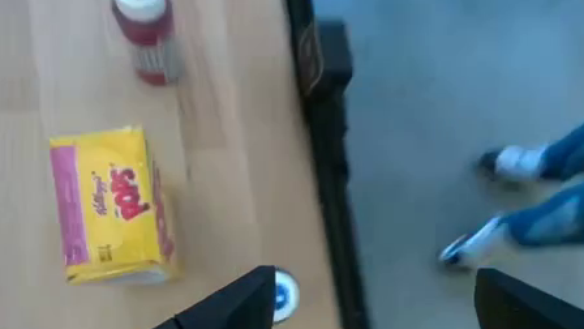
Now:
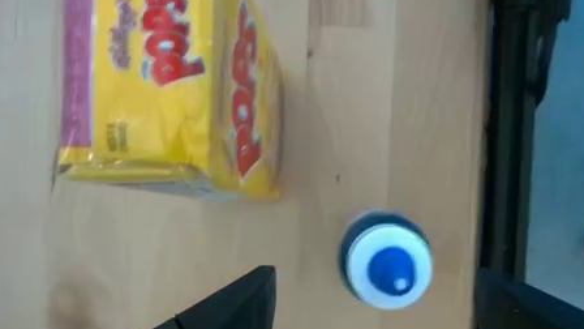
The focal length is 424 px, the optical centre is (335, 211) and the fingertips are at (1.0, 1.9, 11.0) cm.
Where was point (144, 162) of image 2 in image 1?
[123, 264]
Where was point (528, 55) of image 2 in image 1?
[333, 147]
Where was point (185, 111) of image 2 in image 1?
[144, 232]
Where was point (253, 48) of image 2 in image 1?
[159, 181]
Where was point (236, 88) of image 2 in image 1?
[156, 209]
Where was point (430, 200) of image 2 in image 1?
[292, 253]
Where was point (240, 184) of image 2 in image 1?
[168, 268]
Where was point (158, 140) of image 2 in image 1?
[130, 250]
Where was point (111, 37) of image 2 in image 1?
[93, 199]
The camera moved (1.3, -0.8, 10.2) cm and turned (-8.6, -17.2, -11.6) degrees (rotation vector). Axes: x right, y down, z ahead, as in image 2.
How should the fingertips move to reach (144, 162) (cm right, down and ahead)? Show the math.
In image 1: (123, 264)
Lens distortion: small
With the camera's turn undone = (123, 264) rotated by (8.6, 17.2, 11.6) degrees = (265, 171)
Shift in x = 265 - 144 = 121 px
Pixels from centre = 265 - 335 = -70 px
Depth = (focal length * move right - pixels from centre * move ahead) / shift = (424 * 1.3 - (-70) * 10.2) / 121 = (551.2 - (-714)) / 121 = 1265.2 / 121 = 10.5 cm
Right of the camera = (x - centre x) * depth / focal length = (144 - 335) * 10.5 / 424 = -4.7 cm
Down from the camera = (y - centre y) * depth / focal length = (162 - 211) * 10.5 / 424 = -1.2 cm
Offset = (right, down, depth) - fingertips = (-4.7, -1.2, 10.5) - (1.0, 1.9, 11.0) = (-5.7, -3.1, -0.5) cm
Would closing now pinch that exact spot? no
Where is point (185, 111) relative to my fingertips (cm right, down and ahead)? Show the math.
In image 1: (144, 232)
Lens distortion: small
With the camera's turn undone = (144, 232) rotated by (8.6, 17.2, 11.6) degrees = (287, 145)
Shift in x = 287 - 185 = 102 px
Pixels from centre = 287 - 335 = -48 px
Depth = (focal length * move right - pixels from centre * move ahead) / shift = (424 * 1.3 - (-48) * 10.2) / 102 = (551.2 - (-489.6)) / 102 = 1040.8 / 102 = 10.2 cm
Right of the camera = (x - centre x) * depth / focal length = (185 - 335) * 10.2 / 424 = -3.6 cm
Down from the camera = (y - centre y) * depth / focal length = (111 - 211) * 10.2 / 424 = -2.4 cm
Offset = (right, down, depth) - fingertips = (-3.6, -2.4, 10.2) - (1.0, 1.9, 11.0) = (-4.6, -4.3, -0.8) cm
Would closing now pinch that exact spot? no
